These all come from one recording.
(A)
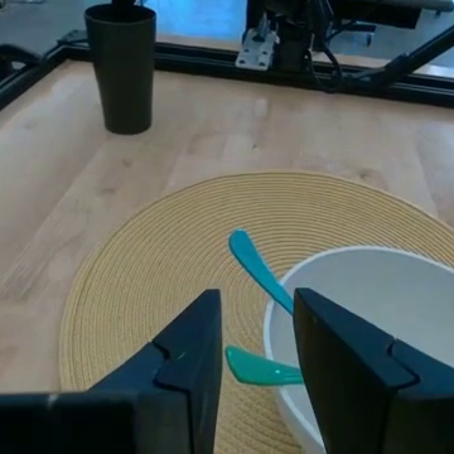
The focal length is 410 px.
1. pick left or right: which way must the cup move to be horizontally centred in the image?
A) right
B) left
A
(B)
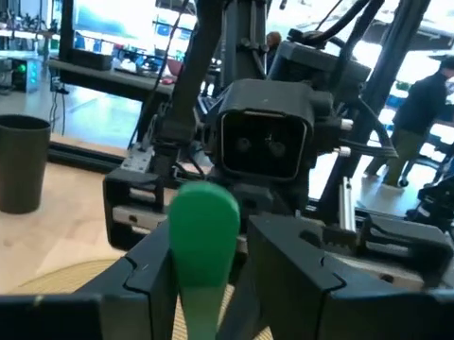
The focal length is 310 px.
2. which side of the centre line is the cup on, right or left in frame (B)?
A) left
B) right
A
